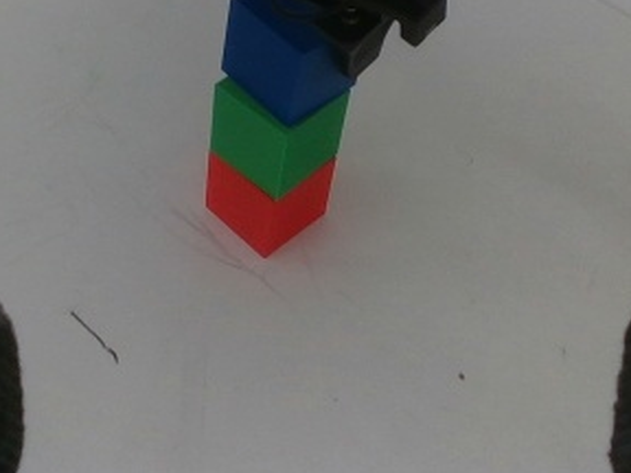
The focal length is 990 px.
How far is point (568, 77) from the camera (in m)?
0.691
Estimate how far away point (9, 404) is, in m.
0.112
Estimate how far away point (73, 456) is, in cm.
47.3
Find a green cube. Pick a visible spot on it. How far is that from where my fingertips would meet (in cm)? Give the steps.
Where the fingertips would meet: at (327, 367), depth ≈ 11.9 cm
Green cube: at (274, 150), depth ≈ 49.5 cm
Ahead = object depth - fingertip depth = 49.5 - 11.9 = 37.6 cm
Right of the fingertips ≈ -0.5 cm
Down from the fingertips ≈ -0.8 cm
Straight-line distance = sqrt(ahead^2 + right^2 + down^2) = sqrt(37.6^2 + (-0.5)^2 + (-0.8)^2) = 37.6 cm
